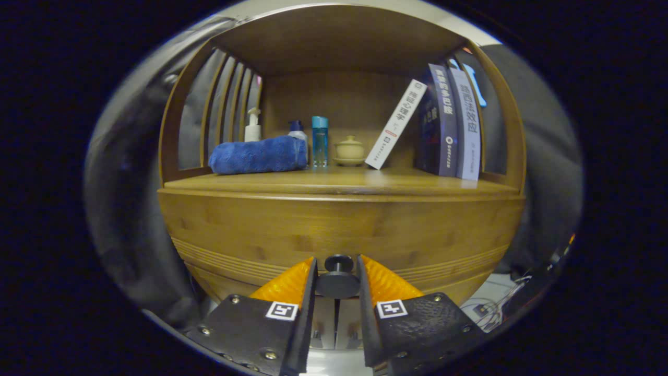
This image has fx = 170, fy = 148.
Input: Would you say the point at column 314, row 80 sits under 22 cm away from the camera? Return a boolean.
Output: False
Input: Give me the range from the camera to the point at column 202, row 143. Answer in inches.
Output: 9.3 in
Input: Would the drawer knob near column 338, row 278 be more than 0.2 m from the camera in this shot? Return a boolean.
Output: False
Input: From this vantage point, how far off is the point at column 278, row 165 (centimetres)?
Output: 26.1 cm
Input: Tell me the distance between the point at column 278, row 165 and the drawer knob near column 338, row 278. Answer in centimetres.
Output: 21.7 cm
